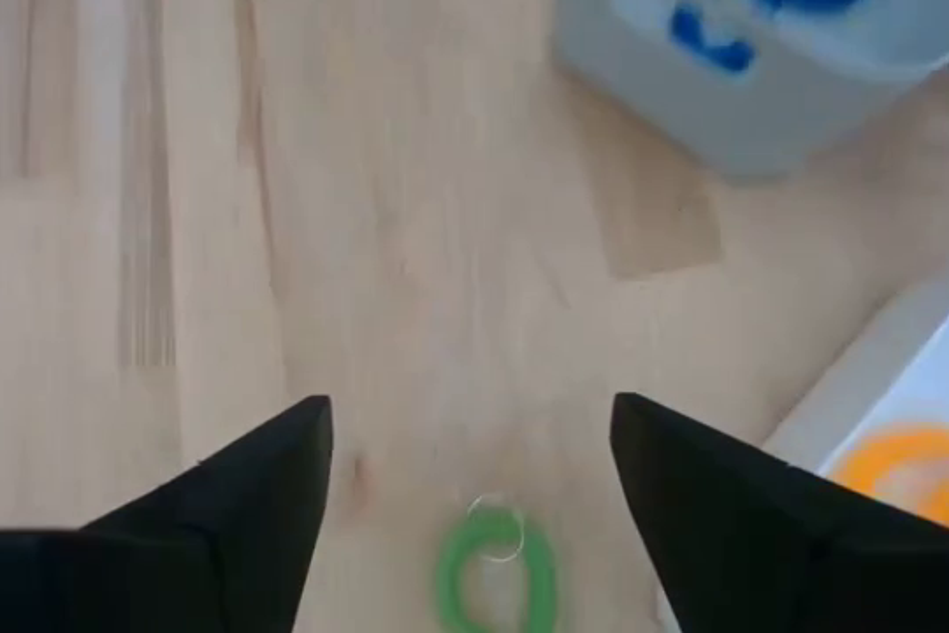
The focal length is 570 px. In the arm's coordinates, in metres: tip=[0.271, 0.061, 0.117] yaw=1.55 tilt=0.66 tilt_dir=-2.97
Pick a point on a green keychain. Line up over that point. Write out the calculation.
Green keychain: at (494, 528)
Going straight down, the gripper lands at: (484, 450)
Error right in the image ≈ 0.003 m
Error up in the image ≈ -0.029 m
Image right, in the arm's axes = (cos(yaw), sin(yaw)) = (cos(1.55), sin(1.55)) = (0.021, 1.000)
Image up, in the arm's axes = (-sin(yaw), cos(yaw)) = (-1.000, 0.021)
Move = error right · image right + error up · image up = 0.003 · (0.021, 1.000) + (-0.029) · (-1.000, 0.021) = (0.029, 0.002) m
New position = tip + move = (0.271, 0.061) + (0.029, 0.002) = (0.300, 0.063) m
Distance to move = √(0.029² + 0.002²) = 0.029 m
Already lined up (within 0.02 m)? 0.029 ≥ 0.02, so no
